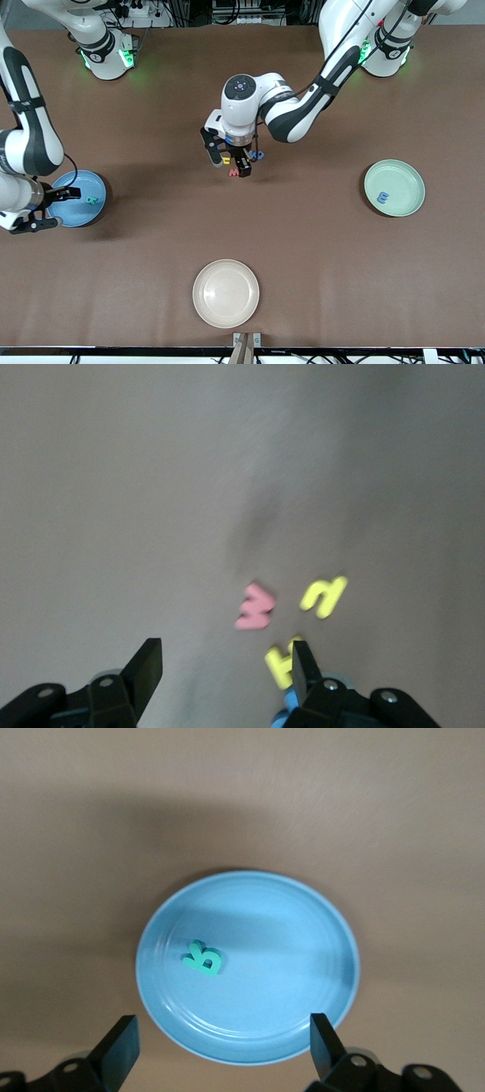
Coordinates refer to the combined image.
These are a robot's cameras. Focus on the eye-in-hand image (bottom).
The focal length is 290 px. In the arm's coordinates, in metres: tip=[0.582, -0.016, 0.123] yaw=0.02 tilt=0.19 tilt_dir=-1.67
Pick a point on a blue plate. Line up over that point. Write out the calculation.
Blue plate: pixel (303, 954)
Going straight down, the gripper lands at: (233, 939)
Error right in the image ≈ 0.065 m
Error up in the image ≈ -0.015 m
Image right, in the arm's axes = (cos(yaw), sin(yaw)) = (cos(0.02), sin(0.02)) = (1.000, 0.020)
Image up, in the arm's axes = (-sin(yaw), cos(yaw)) = (-0.020, 1.000)
Move = error right × image right + error up × image up = 0.065 × (1.000, 0.020) + (-0.015) × (-0.020, 1.000) = (0.065, -0.014) m
Goal = tip + move = (0.582, -0.016) + (0.065, -0.014) = (0.647, -0.030) m
Length of the move = √(0.065² + (-0.014)²) = 0.066 m
Already lined up (within 0.02 m)? 0.066 ≥ 0.02, so no
